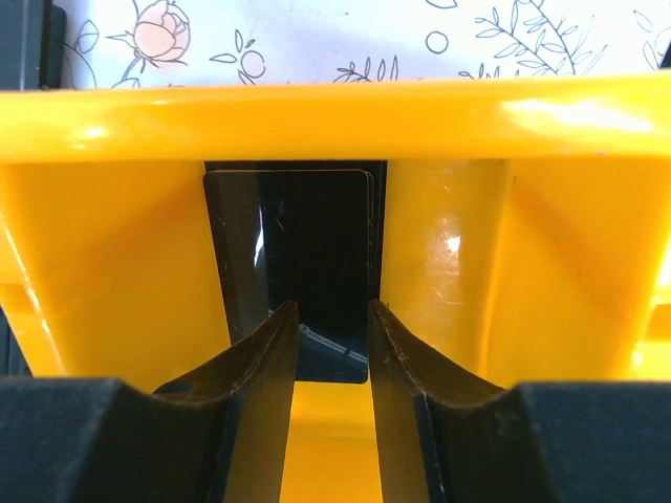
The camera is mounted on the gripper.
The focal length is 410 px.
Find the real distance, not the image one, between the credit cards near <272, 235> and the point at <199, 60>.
Roughly 0.060 m.
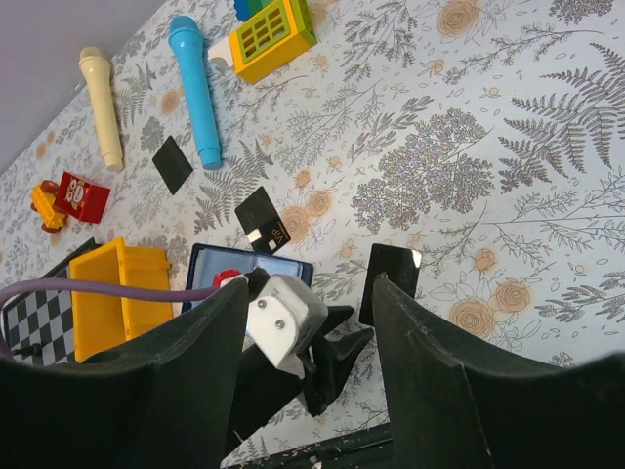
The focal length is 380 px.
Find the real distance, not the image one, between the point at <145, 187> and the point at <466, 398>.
Roughly 0.627 m.
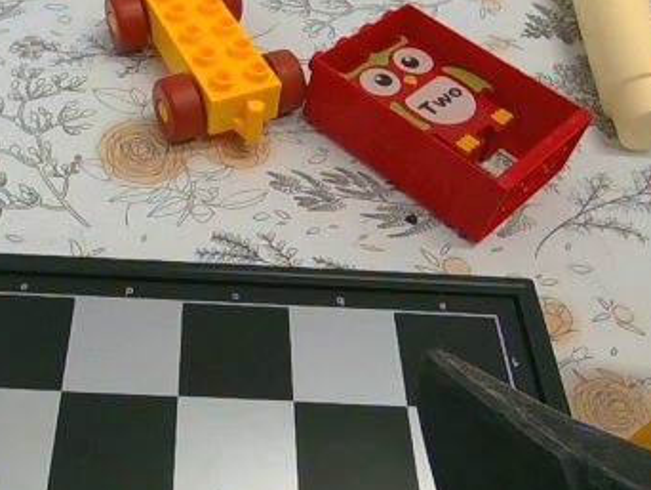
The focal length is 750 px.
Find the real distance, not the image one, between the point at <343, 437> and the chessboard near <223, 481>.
Roughly 0.039 m.
